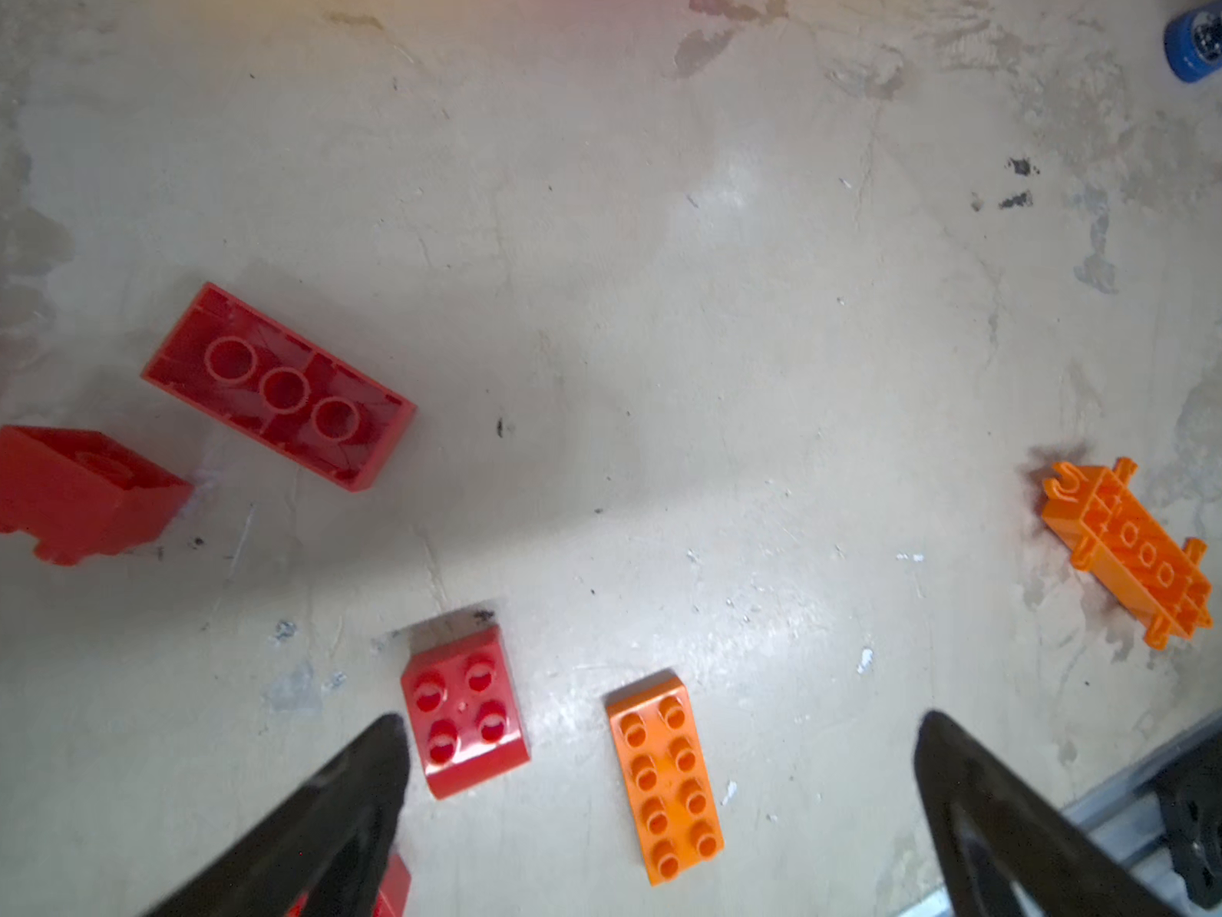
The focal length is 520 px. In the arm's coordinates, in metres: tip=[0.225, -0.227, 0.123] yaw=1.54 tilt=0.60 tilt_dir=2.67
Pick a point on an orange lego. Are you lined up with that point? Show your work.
Orange lego: pixel (1147, 569)
Where the gripper would land if it went straight down: (576, 601)
Offset right in the picture ~ 0.286 m
Offset up in the picture ~ 0.000 m
Picture right, in the arm's axes = (cos(yaw), sin(yaw)) = (cos(1.54), sin(1.54)) = (0.031, 1.000)
Picture up, in the arm's axes = (-sin(yaw), cos(yaw)) = (-1.000, 0.031)
Move = offset right * picture right + offset up * picture up = 0.286 * (0.031, 1.000) + 0.000 * (-1.000, 0.031) = (0.009, 0.286) m
New position = tip + move = (0.225, -0.227) + (0.009, 0.286) = (0.234, 0.059) m
Distance to move = sqrt(0.009**2 + 0.286**2) = 0.286 m
Lined up (within 0.02 m)? 0.286 >= 0.02, so no
